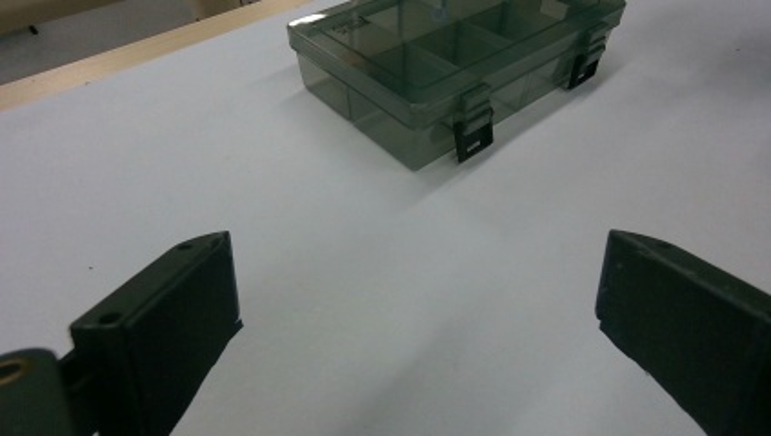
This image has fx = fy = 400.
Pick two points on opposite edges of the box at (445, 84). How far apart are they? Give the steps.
Physical size ≈ 19.5 cm
Edges: (306, 84), (579, 84)
Size in pixels = 579 - 306 = 273 px
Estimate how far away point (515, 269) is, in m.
0.19
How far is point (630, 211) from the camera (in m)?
0.21
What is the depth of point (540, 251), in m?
0.20
